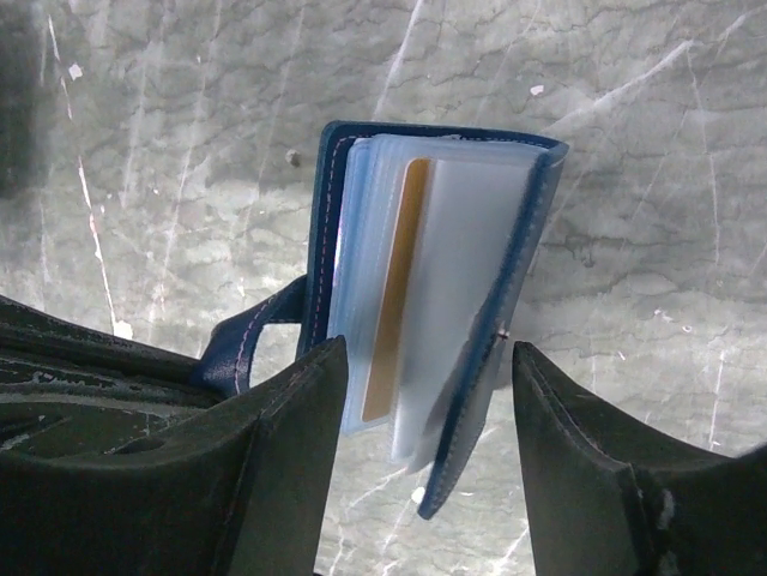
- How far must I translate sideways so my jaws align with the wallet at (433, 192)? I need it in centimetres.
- For the wallet at (433, 192): 0.2 cm right.
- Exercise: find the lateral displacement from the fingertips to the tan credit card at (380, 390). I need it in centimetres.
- 1.4 cm left or so.
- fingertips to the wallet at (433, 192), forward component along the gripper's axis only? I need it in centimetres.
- Approx. 1.5 cm.
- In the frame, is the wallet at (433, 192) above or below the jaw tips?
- In the frame, the wallet at (433, 192) is above the jaw tips.
